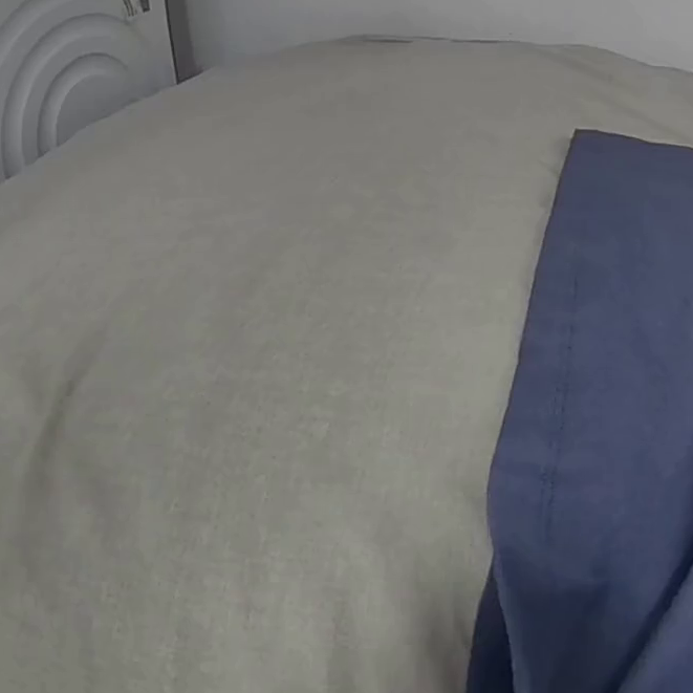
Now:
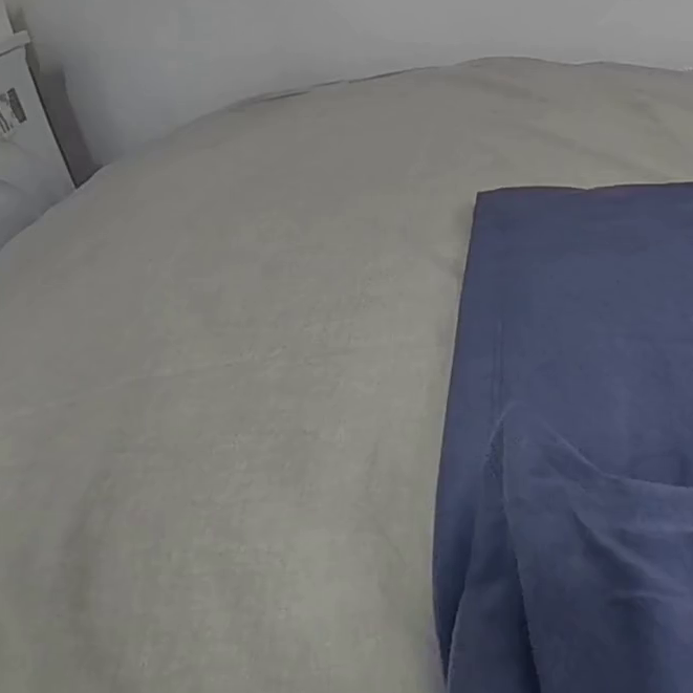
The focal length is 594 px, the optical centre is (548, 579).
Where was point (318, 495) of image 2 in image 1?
[450, 259]
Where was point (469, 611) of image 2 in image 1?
[556, 316]
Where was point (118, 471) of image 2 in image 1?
[281, 234]
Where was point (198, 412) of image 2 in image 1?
[351, 212]
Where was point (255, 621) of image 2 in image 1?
[399, 309]
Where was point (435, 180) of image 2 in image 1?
[535, 119]
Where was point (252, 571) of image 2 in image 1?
[398, 287]
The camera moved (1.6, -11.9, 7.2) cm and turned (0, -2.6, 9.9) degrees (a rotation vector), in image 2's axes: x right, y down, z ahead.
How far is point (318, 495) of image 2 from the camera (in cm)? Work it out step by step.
In image 1: (450, 259)
Lens distortion: too large to triangulate
Depth ≈ 19.4 cm
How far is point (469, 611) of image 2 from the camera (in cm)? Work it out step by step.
In image 1: (556, 316)
Lens distortion: too large to triangulate
Depth ≈ 16.1 cm
